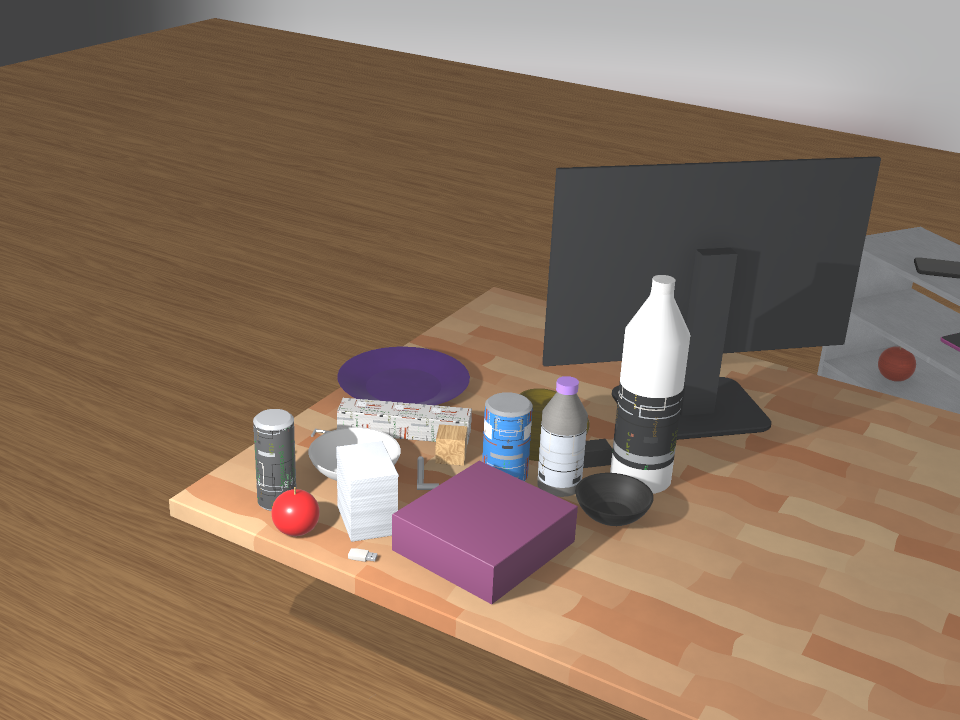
How far does point (286, 229) lie from the point of view of this shot?
Around 4.35 m
Report the depth value at the bottle at (562, 440).
Around 1.65 m
How much distance separates the camera from the hex key at (421, 476)?
Around 1.71 m
Ranking point (738, 295) and the box at (484, 530) by distance from the camera, which comes out farther?
Point (738, 295)
Estimate the camera's range to the bowl at (613, 498).
Around 1.68 m
How far into the scene is point (737, 529), counting from the camera?
Around 1.64 m
